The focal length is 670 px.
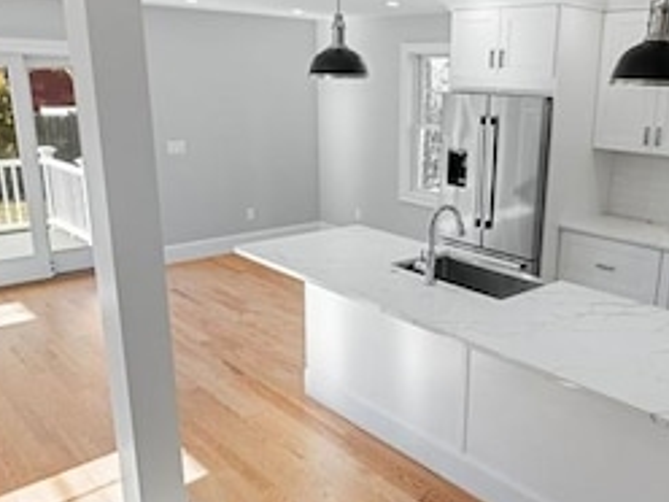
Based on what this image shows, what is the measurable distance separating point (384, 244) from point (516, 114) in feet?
4.54

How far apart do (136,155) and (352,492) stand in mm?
1782

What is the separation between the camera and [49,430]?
3812mm

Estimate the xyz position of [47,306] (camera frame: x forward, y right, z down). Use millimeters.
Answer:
(5760, -2207, 451)

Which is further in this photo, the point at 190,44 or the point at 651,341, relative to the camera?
the point at 190,44

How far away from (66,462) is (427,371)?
1835mm

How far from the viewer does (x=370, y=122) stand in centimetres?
677

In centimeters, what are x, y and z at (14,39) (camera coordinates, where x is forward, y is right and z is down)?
(585, -247, -169)

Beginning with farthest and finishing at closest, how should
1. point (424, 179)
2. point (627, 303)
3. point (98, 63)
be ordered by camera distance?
point (424, 179) > point (627, 303) > point (98, 63)

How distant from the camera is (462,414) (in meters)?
2.97

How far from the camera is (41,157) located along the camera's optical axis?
6.32m

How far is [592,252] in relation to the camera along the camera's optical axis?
4256mm

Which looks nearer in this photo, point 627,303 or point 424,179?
point 627,303

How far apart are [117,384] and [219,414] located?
1.46 meters

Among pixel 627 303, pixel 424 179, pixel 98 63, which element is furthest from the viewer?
pixel 424 179

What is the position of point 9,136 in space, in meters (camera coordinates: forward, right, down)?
(6.13, -2.63, -0.95)

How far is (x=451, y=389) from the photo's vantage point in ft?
9.92

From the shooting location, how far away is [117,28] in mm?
2168

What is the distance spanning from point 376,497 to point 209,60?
4853 millimetres

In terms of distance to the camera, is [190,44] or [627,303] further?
[190,44]

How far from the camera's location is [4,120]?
610 cm

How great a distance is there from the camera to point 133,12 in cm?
218

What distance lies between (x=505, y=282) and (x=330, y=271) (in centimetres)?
91
